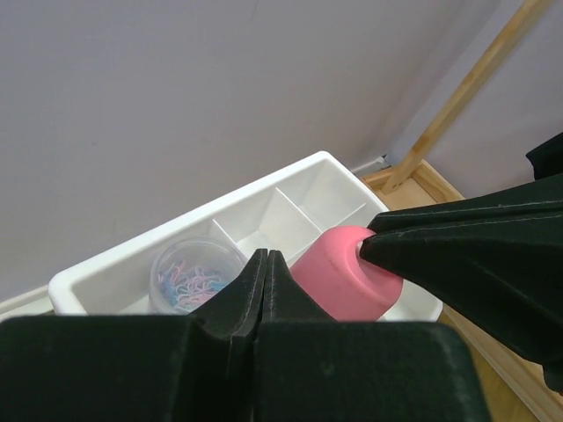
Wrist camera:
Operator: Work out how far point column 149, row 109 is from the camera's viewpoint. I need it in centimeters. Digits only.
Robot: 32.6
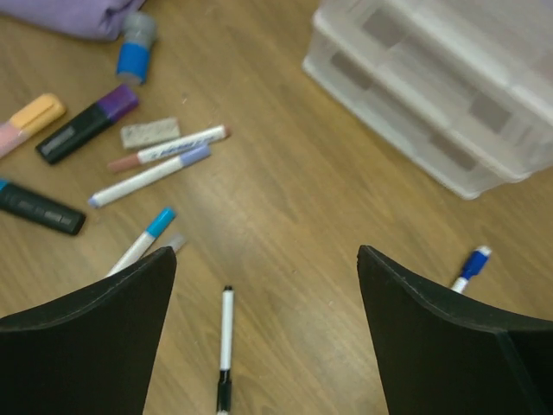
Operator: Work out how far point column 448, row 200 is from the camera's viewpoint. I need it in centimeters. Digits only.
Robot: 35.5
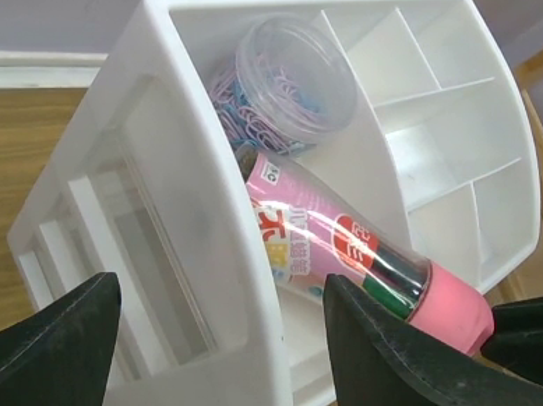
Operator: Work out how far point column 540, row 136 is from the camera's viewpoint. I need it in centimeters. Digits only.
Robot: 82.9
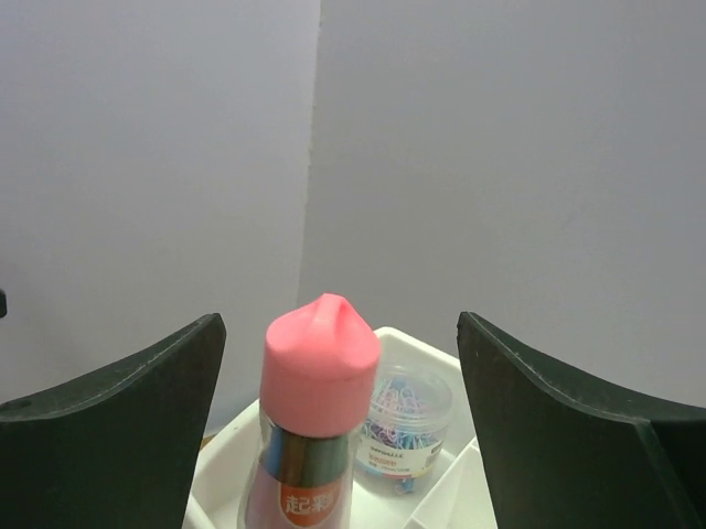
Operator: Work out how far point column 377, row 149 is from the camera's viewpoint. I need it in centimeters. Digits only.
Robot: 48.4
